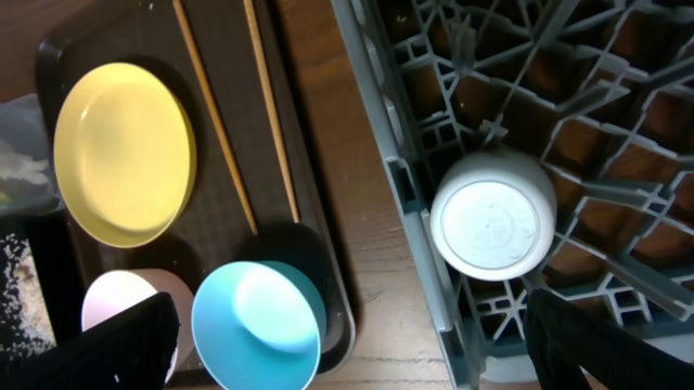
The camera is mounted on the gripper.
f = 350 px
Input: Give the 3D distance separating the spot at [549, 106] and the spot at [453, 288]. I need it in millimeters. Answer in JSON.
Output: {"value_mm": 141}
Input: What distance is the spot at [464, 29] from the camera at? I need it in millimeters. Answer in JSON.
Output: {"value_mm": 174}
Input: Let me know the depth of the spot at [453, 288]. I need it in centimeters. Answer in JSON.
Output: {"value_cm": 19.9}
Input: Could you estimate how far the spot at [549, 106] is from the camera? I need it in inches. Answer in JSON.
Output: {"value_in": 9.3}
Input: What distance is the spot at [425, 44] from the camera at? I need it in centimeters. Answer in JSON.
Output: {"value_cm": 26.0}
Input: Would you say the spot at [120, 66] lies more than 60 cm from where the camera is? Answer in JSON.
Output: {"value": false}
